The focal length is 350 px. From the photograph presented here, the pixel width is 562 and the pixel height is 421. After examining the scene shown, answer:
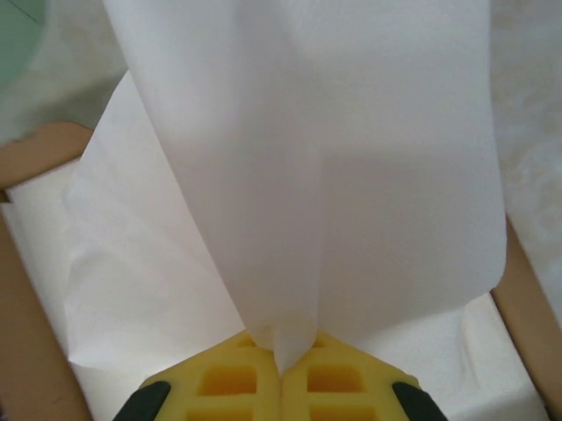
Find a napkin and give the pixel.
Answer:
[334,175]

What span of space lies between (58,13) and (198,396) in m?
0.239

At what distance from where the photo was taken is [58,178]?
17.8cm

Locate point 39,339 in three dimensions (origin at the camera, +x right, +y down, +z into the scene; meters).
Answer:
(-0.117, 0.061, 0.164)

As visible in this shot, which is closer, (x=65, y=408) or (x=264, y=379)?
(x=264, y=379)

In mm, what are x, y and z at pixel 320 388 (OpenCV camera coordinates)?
(8, 37, 72)

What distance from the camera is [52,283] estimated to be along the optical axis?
174mm

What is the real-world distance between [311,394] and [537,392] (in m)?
0.175

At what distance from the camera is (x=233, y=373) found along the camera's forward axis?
71 mm

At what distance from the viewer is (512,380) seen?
0.175 metres

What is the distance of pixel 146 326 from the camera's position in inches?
6.54

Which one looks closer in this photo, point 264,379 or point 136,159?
point 264,379

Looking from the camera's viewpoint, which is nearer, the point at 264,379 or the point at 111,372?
the point at 264,379

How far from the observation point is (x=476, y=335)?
176 millimetres

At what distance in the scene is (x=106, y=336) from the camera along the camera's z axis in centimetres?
16.7

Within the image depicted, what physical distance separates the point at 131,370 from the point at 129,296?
3.9 centimetres

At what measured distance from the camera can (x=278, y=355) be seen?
7.3 cm

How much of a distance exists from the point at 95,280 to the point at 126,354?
0.131ft
